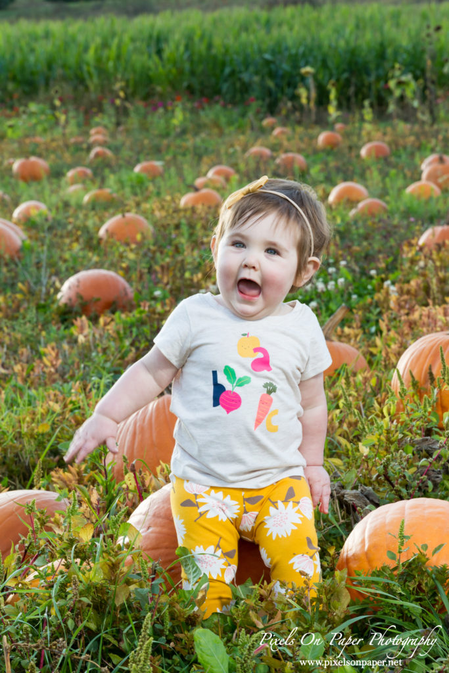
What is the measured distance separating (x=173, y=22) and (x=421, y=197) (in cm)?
1432

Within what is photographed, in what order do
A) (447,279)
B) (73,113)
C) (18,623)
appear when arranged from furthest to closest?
(73,113)
(447,279)
(18,623)

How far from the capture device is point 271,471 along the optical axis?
207 cm

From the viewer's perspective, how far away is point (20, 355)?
4.04 meters

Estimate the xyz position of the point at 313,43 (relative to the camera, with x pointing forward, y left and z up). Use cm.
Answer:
(1527, -204, 675)

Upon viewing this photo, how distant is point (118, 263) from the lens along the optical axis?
5.55m

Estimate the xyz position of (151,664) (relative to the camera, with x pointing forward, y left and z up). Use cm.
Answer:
(159, 17, -79)

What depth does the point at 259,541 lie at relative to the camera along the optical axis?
6.65 feet

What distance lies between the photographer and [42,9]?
1597 inches

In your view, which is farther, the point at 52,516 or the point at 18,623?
the point at 52,516

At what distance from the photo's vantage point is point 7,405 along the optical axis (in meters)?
3.40

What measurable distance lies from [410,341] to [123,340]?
1.69 metres

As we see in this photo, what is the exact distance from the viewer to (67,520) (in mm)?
1794

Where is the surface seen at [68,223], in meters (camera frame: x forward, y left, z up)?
(6.90, 1.62, 1.18)

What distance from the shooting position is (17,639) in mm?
1655

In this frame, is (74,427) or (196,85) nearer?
(74,427)

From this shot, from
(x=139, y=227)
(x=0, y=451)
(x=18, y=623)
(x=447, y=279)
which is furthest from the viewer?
(x=139, y=227)

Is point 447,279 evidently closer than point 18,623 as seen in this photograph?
No

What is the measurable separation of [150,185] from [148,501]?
271 inches

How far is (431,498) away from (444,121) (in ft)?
38.5

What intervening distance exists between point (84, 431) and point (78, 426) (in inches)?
48.2

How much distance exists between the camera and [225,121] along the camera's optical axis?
1342 cm

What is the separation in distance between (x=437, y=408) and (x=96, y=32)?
1832 centimetres
